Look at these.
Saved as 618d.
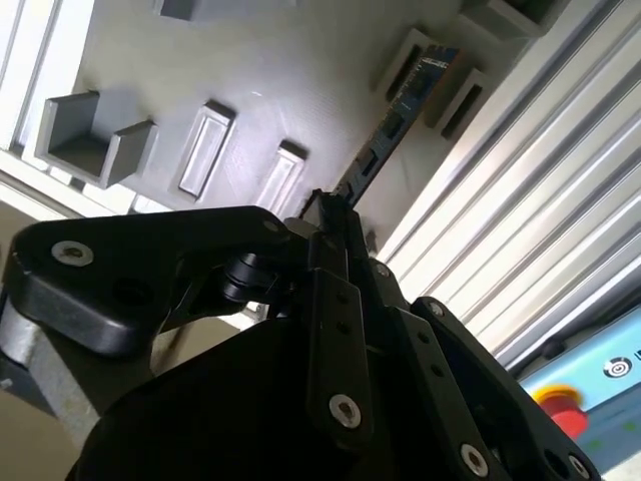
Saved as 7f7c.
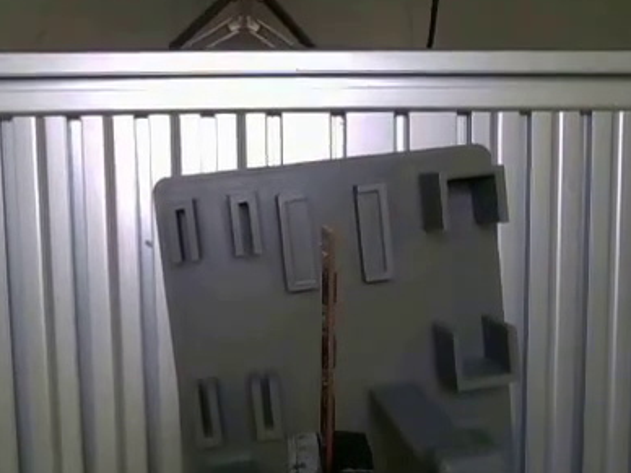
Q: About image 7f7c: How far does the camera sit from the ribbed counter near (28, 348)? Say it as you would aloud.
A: Thirty-seven centimetres.
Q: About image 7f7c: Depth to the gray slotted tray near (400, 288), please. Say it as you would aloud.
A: Forty centimetres.
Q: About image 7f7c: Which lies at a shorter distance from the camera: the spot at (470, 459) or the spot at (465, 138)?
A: The spot at (470, 459).
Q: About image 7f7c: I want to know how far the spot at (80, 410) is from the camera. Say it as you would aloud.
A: Thirty-eight centimetres.
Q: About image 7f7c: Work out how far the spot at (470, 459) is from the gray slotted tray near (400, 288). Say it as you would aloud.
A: Fourteen centimetres.
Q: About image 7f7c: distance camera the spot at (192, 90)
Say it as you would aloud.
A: Thirty-eight centimetres.
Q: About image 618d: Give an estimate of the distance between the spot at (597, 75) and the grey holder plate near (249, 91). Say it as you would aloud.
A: Nineteen centimetres.
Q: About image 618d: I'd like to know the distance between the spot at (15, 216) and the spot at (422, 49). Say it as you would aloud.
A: Twenty-eight centimetres.
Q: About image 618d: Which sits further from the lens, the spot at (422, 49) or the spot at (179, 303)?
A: The spot at (422, 49).
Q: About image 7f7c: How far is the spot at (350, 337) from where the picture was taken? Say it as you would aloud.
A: Thirty-nine centimetres.
